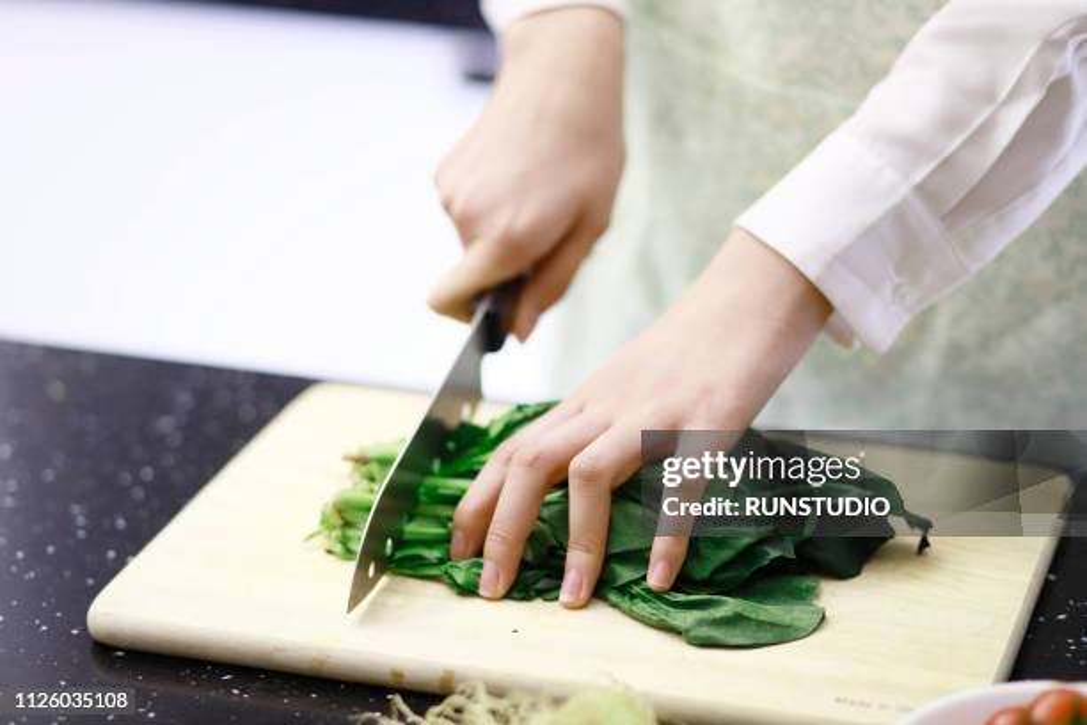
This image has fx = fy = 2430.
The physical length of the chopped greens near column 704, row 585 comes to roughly 0.254 meters.
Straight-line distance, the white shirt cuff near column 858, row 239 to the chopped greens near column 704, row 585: 0.164 meters.
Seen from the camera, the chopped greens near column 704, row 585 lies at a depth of 1.031 meters.
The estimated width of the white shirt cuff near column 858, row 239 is 0.059 meters.
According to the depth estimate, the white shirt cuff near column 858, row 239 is 1.049 meters from the camera.
